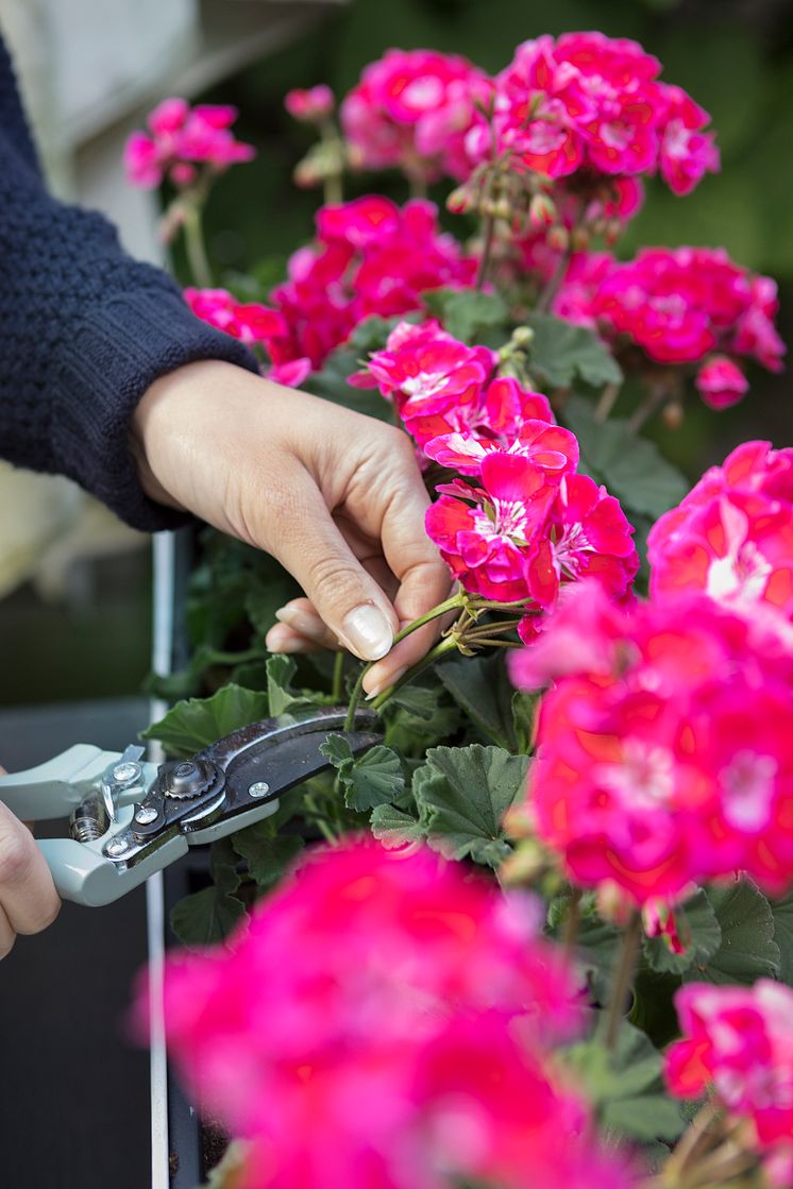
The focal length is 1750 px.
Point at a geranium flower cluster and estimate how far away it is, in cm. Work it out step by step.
Pixel: (508, 473)
Edge pixels: (395, 328), (614, 597)
Span in the image = √((614 − 395)² + (597 − 328)²) = 347 px
True span ≈ 11.2 cm
Depth = focal length × true span ÷ span in the image = 1750 × 11.2 ÷ 347 = 56.5 cm
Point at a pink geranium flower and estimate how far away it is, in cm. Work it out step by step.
Pixel: (365, 271)
Edge pixels: (287, 319), (437, 226)
Span in the image = √((437 − 287)² + (319 − 226)²) = 176 px
True span ≈ 8.2 cm
Depth = focal length × true span ÷ span in the image = 1750 × 8.2 ÷ 176 = 81.5 cm
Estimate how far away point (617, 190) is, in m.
0.753
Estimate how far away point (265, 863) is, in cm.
61.7
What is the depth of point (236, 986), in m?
0.399
